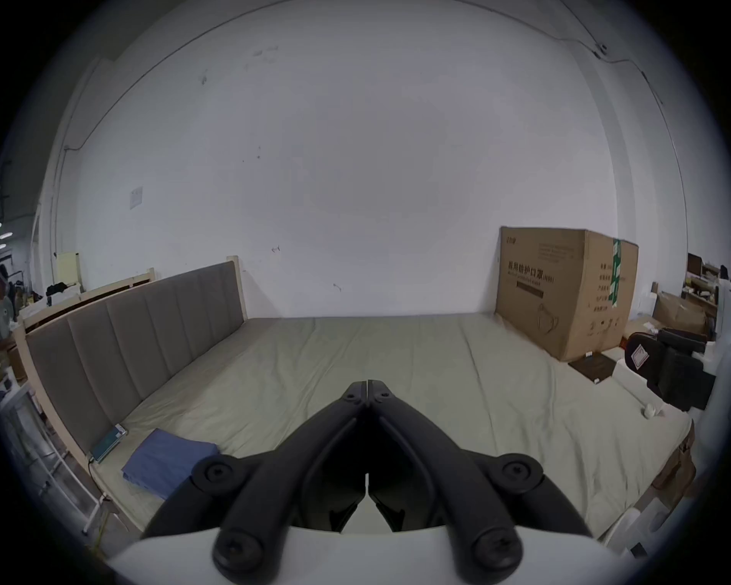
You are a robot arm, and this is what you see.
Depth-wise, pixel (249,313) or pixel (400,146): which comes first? Pixel (400,146).
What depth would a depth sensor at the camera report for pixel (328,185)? Approx. 40.5 inches.
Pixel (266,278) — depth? Approx. 45.8 inches.
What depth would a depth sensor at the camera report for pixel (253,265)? Approx. 45.1 inches.
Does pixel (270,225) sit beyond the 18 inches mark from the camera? Yes.
